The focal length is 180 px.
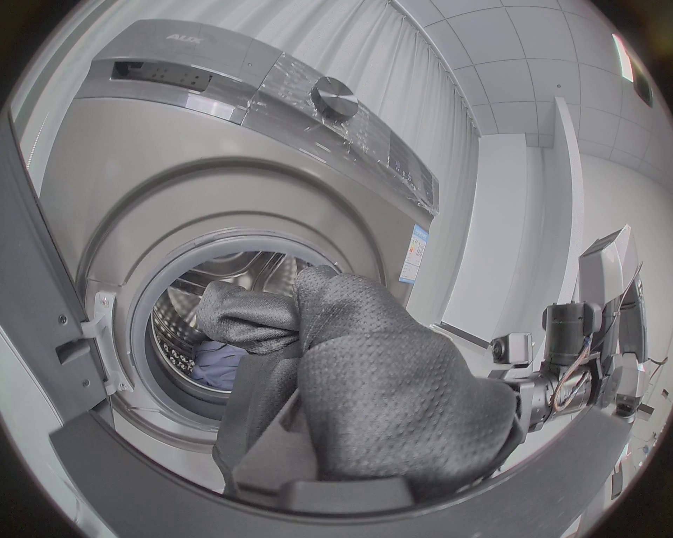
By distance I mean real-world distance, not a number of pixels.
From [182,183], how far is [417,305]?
6.013 ft

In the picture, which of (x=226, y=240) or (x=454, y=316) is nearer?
(x=226, y=240)

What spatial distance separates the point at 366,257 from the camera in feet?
0.919

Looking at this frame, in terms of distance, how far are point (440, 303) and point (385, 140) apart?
2259mm

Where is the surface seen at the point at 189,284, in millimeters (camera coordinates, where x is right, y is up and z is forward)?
(-362, -40, 371)

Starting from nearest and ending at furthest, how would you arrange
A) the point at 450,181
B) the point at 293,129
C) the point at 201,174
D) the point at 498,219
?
the point at 201,174 < the point at 293,129 < the point at 450,181 < the point at 498,219

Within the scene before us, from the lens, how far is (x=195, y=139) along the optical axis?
113 millimetres

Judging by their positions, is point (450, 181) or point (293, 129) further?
point (450, 181)

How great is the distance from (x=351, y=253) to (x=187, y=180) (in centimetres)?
21.6

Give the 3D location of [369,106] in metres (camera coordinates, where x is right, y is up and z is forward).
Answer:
(0.181, 0.895, 0.788)

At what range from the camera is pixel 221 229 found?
158mm

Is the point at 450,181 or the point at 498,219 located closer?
the point at 450,181

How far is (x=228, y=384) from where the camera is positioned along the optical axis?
0.950 feet

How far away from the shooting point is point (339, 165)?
199 mm

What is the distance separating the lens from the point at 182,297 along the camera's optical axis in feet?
1.231

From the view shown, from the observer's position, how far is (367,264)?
28.5 centimetres

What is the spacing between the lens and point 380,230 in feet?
0.878

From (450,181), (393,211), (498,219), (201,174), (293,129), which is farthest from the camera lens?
(498,219)

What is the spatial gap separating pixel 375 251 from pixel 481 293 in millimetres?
2333

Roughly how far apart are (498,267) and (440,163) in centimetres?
142.2

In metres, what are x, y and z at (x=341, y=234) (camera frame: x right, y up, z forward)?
(0.007, 0.045, 0.243)

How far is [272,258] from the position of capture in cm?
47.6

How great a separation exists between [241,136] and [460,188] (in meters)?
2.234
